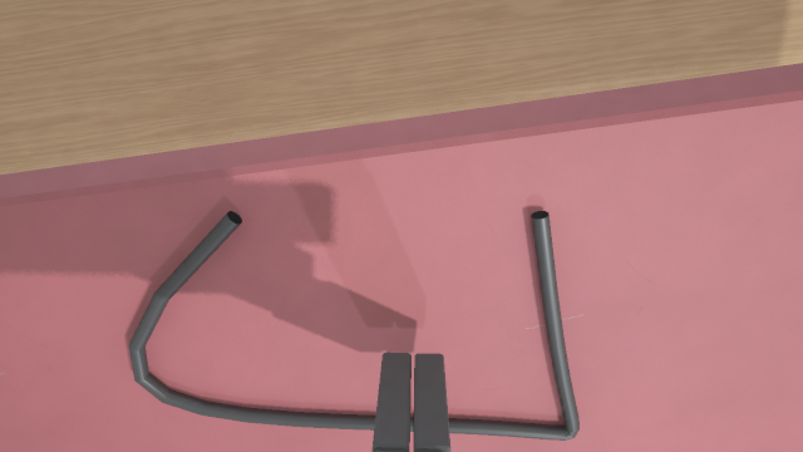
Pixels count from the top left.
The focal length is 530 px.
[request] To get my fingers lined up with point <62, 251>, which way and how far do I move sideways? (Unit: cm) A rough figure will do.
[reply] Left: 11 centimetres
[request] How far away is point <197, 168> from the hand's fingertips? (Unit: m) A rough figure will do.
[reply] Roughly 0.09 metres
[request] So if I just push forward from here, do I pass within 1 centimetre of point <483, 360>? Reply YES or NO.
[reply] NO
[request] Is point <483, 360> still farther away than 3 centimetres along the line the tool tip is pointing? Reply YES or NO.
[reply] NO
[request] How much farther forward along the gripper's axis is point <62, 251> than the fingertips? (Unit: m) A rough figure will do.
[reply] Roughly 0.01 metres
